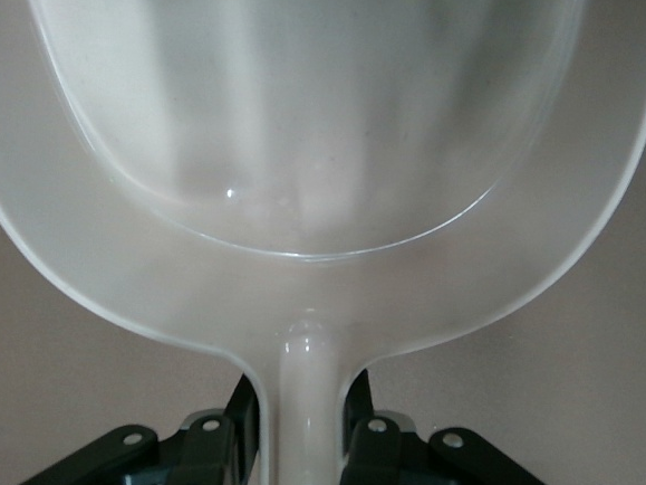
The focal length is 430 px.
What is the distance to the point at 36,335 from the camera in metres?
0.210

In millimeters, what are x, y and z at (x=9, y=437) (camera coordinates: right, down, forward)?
(-164, 102, 228)

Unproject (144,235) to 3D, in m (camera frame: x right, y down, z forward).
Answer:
(-0.066, -0.003, 0.160)

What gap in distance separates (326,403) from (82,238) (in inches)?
3.77

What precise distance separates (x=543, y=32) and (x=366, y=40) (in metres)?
0.062

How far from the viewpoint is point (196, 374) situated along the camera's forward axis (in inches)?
8.48

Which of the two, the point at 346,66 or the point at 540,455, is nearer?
the point at 346,66

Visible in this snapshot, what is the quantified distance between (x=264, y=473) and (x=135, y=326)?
0.198 ft

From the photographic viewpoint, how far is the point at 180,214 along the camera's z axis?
0.171 m

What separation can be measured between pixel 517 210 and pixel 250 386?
0.112m

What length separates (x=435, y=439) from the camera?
0.110 meters

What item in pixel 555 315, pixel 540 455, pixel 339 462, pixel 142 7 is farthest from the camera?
pixel 540 455

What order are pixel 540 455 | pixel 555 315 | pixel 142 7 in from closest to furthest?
1. pixel 142 7
2. pixel 555 315
3. pixel 540 455

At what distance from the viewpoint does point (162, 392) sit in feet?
0.714

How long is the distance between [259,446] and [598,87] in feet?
0.533

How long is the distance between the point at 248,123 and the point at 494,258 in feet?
0.338

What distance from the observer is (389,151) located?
166 mm

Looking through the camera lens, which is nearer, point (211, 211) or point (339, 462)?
point (339, 462)

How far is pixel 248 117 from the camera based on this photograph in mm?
163

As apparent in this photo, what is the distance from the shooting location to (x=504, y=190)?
0.162 meters

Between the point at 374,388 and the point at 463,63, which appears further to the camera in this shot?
the point at 374,388

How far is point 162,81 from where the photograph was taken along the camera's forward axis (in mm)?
157

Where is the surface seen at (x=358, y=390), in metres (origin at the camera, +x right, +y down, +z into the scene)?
(0.012, 0.048, 0.139)
